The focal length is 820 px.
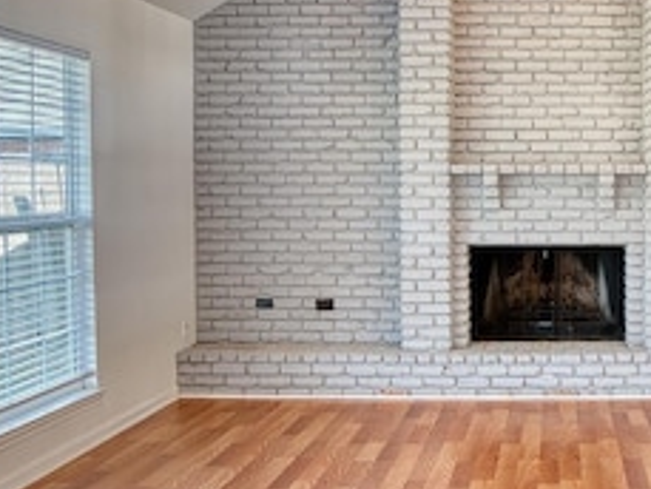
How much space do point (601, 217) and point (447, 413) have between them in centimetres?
167

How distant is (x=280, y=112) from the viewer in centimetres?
593

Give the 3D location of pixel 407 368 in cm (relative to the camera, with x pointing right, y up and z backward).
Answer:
(56, -80, -540)

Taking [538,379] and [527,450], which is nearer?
[527,450]

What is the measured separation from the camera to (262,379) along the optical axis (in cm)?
569

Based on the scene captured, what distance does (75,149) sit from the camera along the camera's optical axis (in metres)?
4.80

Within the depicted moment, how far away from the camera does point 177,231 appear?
5864mm

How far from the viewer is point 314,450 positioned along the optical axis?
4510 millimetres

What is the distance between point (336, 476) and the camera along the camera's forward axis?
13.4 feet

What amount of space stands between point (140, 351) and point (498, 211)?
2363 millimetres

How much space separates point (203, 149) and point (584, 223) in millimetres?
2687

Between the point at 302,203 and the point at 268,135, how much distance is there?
0.53 m

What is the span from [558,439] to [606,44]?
2.67 metres

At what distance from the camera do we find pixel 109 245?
5.08 m

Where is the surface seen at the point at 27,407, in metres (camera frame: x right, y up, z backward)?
(-1.32, -0.75, -4.43)

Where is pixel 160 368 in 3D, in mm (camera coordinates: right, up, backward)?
(-947, -758, -5646)

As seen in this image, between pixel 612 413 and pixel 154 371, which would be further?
pixel 154 371

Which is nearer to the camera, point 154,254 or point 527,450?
point 527,450

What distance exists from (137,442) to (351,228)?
1.89 meters

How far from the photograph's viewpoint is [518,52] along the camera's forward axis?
5406 millimetres

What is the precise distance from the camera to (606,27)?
5221 mm
